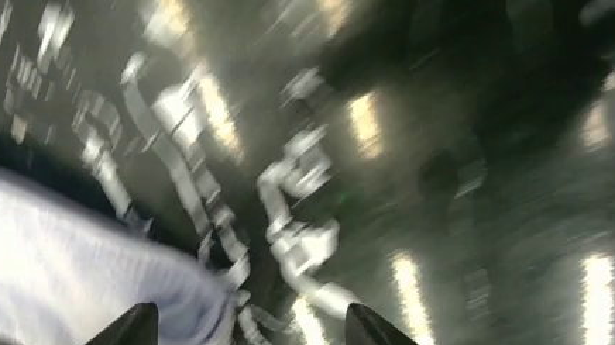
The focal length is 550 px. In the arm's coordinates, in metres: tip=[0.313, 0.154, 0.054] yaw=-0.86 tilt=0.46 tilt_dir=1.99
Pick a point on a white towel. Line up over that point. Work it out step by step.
White towel: at (35, 272)
Where the gripper would land: (313, 213)
Offset right in the picture ≈ -0.127 m
Offset up in the picture ≈ -0.068 m
Picture right, in the arm's axes = (cos(yaw), sin(yaw)) = (cos(-0.86), sin(-0.86)) = (0.652, -0.758)
Picture up, in the arm's axes = (-sin(yaw), cos(yaw)) = (0.758, 0.652)
Move = offset right · picture right + offset up · picture up = -0.127 · (0.652, -0.758) + (-0.068) · (0.758, 0.652) = (-0.134, 0.052) m
Goal = tip + move = (0.313, 0.154) + (-0.134, 0.052) = (0.179, 0.206) m
Distance to move = √((-0.134)² + 0.052²) = 0.144 m
Lined up already (within 0.02 m)? 0.144 ≥ 0.02, so no
